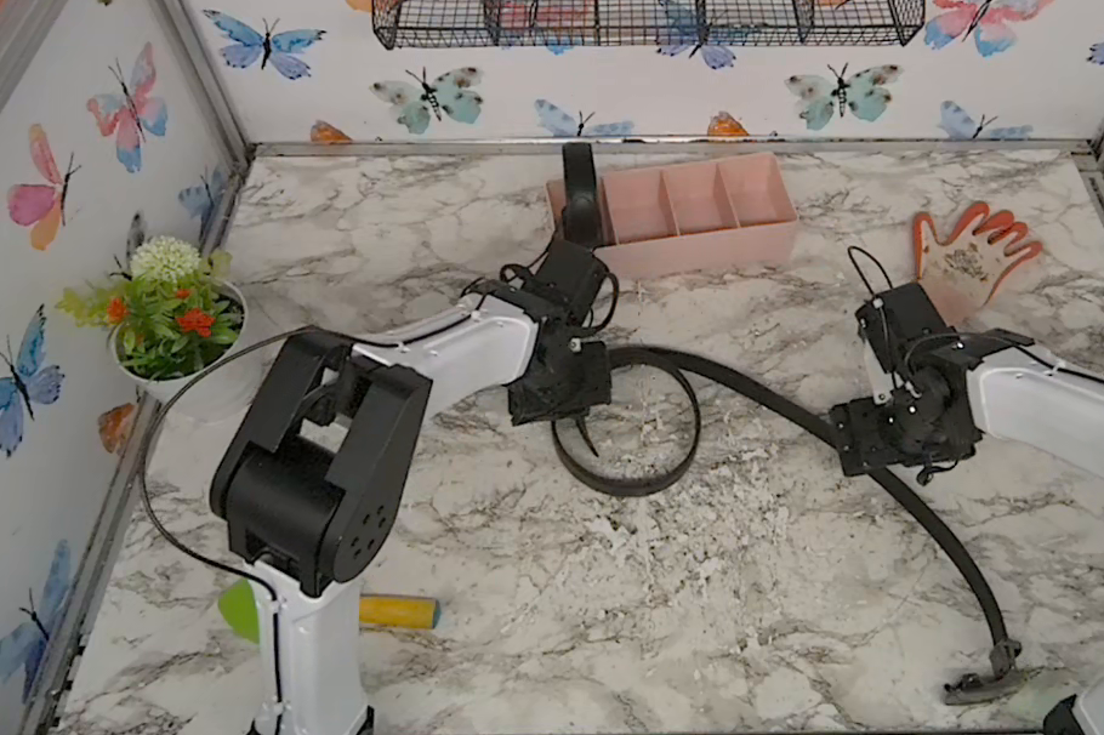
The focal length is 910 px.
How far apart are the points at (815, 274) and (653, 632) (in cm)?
46.3
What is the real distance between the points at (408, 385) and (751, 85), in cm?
80.5
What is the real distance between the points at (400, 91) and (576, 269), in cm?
52.4
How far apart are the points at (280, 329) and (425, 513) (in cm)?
29.6
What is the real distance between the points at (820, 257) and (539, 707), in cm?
58.9
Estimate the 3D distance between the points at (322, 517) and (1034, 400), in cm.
45.8
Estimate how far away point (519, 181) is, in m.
1.194
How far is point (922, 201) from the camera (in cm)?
118.2
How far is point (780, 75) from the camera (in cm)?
121.3
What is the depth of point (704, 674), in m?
0.821
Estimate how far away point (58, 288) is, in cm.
91.5
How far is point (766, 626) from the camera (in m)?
0.845
